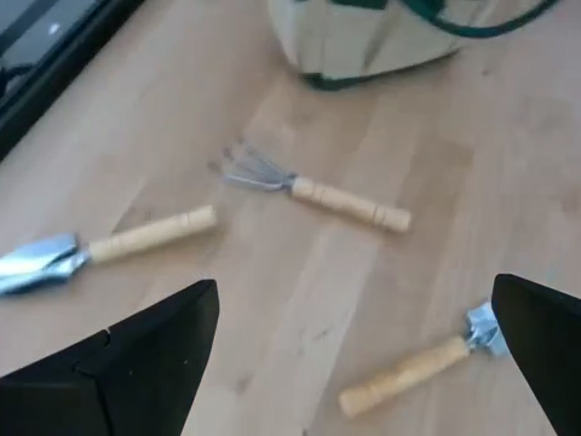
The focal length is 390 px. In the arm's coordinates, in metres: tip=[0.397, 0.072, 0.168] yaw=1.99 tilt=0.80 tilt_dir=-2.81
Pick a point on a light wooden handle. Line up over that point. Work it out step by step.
Light wooden handle: at (190, 223)
Going straight down, the gripper lands at: (311, 360)
Offset right in the image ≈ -0.088 m
Offset up in the image ≈ 0.091 m
Image right, in the arm's axes = (cos(yaw), sin(yaw)) = (cos(1.99), sin(1.99)) = (-0.407, 0.913)
Image up, in the arm's axes = (-sin(yaw), cos(yaw)) = (-0.913, -0.407)
Move = offset right × image right + offset up × image up = -0.088 × (-0.407, 0.913) + 0.091 × (-0.913, -0.407) = (-0.047, -0.117) m
Goal = tip + move = (0.397, 0.072) + (-0.047, -0.117) = (0.350, -0.045) m
Length of the move = √((-0.047)² + (-0.117)²) = 0.126 m
Lined up before the move (within 0.02 m)? 0.126 ≥ 0.02, so no
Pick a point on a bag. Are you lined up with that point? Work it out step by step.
Bag: at (352, 40)
Going straight down, the gripper lands at: (311, 360)
Offset right in the image ≈ 0.024 m
Offset up in the image ≈ 0.214 m
Image right, in the arm's axes = (cos(yaw), sin(yaw)) = (cos(1.99), sin(1.99)) = (-0.407, 0.913)
Image up, in the arm's axes = (-sin(yaw), cos(yaw)) = (-0.913, -0.407)
Move = offset right × image right + offset up × image up = 0.024 × (-0.407, 0.913) + 0.214 × (-0.913, -0.407) = (-0.205, -0.065) m
Goal = tip + move = (0.397, 0.072) + (-0.205, -0.065) = (0.192, 0.007) m
Length of the move = √((-0.205)² + (-0.065)²) = 0.215 m
Lined up (within 0.02 m)? 0.215 ≥ 0.02, so no
